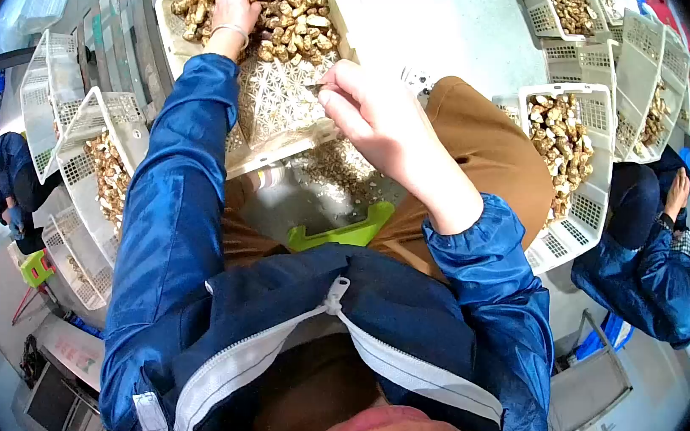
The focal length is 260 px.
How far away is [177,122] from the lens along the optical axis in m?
0.23

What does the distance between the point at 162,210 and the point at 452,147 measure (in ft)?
1.22

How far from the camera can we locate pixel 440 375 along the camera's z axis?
0.10 metres

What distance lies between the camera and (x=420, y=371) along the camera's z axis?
0.10m

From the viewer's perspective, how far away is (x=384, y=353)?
11.2 cm

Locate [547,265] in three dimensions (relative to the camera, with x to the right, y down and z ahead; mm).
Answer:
(550, 133, 538)

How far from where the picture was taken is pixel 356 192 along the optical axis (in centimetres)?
81.3

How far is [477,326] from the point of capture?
22.7 centimetres

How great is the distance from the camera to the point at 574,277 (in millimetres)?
710

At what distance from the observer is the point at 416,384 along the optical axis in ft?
0.32

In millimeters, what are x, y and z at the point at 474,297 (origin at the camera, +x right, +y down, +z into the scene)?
(146, 92, 256)

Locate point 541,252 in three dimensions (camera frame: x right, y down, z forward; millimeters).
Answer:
(556, 101, 577)

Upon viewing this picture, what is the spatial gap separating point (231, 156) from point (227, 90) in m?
0.25

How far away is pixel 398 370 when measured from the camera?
10.5 cm

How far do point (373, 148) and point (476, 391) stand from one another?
179 millimetres

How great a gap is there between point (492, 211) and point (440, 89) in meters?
0.37
